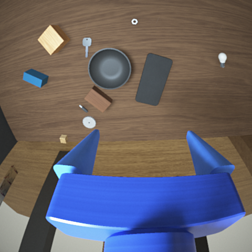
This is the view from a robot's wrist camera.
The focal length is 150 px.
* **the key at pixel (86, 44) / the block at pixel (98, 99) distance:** 157 millimeters
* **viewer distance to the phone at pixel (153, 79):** 396 millimeters
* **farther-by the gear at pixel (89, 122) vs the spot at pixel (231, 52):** 164 millimeters
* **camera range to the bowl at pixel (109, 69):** 391 millimeters
